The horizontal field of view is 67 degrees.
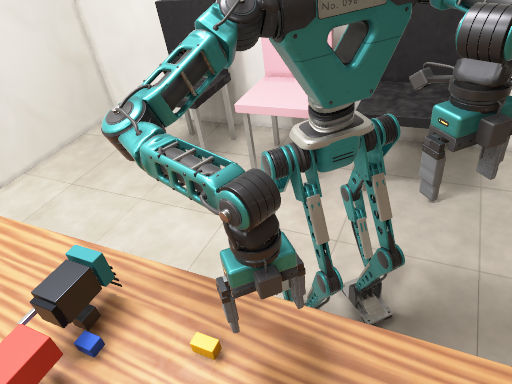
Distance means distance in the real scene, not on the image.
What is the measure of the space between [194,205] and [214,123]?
1.026m

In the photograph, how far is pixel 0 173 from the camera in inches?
103.43

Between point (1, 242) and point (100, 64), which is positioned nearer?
point (1, 242)

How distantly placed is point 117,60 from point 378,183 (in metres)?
2.700

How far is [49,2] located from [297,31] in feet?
8.978

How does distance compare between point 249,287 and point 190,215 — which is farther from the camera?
point 190,215

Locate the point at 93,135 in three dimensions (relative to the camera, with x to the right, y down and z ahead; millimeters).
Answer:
(-1330, -462, 3138)

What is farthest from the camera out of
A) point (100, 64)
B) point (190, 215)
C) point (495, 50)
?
point (100, 64)

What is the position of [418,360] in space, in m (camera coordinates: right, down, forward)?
(0.249, 0.258, 0.588)

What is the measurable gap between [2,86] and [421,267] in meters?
2.757

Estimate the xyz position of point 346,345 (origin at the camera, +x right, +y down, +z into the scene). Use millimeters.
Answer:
(147, 249, 623)

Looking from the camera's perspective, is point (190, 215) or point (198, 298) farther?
point (190, 215)

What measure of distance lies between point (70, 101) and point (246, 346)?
2.954 meters

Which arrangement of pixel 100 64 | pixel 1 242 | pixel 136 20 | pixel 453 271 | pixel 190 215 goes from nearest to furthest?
1. pixel 1 242
2. pixel 453 271
3. pixel 190 215
4. pixel 136 20
5. pixel 100 64

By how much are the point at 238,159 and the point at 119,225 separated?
2.823 ft

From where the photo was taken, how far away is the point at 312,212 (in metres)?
1.034

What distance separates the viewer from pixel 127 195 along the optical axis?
2.376m

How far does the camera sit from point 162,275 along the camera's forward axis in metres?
0.798

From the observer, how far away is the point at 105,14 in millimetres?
2871

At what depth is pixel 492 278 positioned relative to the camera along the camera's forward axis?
5.101 feet

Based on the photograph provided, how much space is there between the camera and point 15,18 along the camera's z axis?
255.4 centimetres

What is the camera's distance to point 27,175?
2745 millimetres

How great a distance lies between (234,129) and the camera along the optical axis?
272.6cm
